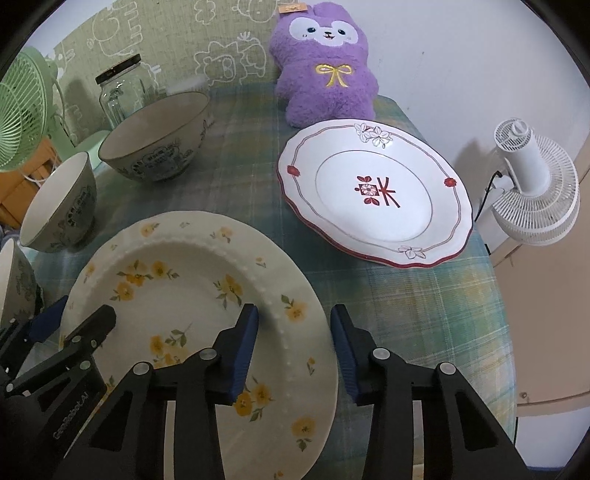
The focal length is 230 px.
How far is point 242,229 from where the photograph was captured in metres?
0.138

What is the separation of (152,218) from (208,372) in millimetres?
126

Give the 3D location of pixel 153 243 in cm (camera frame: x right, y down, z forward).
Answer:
(-9.6, -0.7, 13.4)

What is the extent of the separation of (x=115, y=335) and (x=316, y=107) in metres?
0.298

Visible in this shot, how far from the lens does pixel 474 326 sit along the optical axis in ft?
0.440

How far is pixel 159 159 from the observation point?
0.156m

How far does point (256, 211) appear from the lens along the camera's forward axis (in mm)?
187

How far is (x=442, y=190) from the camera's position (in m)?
0.177

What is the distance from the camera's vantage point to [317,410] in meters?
0.089

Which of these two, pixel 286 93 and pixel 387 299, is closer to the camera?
pixel 387 299

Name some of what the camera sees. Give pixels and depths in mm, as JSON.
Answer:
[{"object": "green checked tablecloth", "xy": [406, 295], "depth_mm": 150}, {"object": "purple plush rabbit", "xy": [328, 63], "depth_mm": 191}, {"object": "white red-trimmed plate", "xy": [372, 192], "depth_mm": 191}]

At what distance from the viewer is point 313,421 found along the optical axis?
3.40 inches

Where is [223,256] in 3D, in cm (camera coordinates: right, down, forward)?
(-4.1, 0.2, 12.9)

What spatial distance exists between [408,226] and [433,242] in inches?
1.24

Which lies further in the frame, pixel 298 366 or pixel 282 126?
pixel 282 126

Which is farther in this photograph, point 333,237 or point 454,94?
point 454,94

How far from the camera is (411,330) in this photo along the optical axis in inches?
5.41

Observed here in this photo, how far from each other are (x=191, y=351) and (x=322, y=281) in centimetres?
10.1
